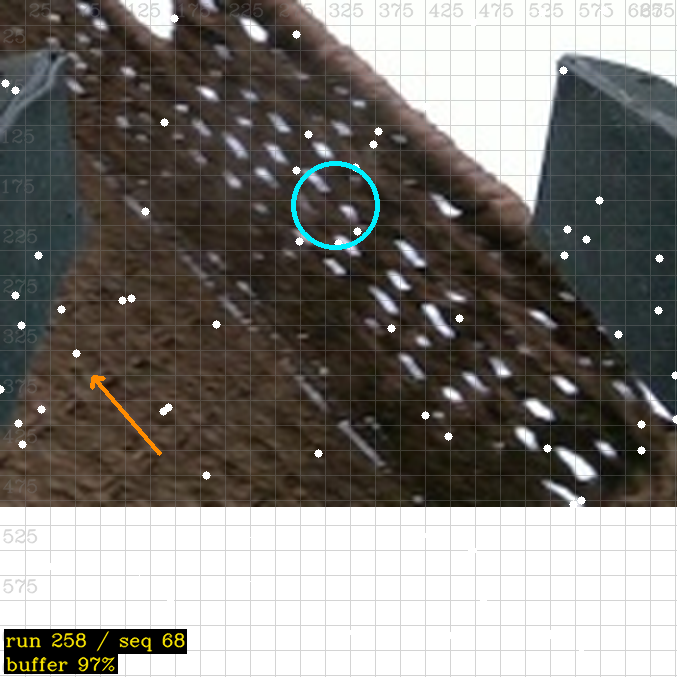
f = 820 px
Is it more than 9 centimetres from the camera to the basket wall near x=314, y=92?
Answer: Yes
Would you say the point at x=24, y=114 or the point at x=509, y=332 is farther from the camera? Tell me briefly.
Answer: I think the point at x=509, y=332.
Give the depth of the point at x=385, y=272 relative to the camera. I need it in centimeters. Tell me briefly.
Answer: The point at x=385, y=272 sits about 19 centimetres away.
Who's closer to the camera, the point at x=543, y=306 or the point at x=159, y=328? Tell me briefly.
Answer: The nearer one is the point at x=543, y=306.
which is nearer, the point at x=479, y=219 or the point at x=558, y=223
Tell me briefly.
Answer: That's the point at x=558, y=223.
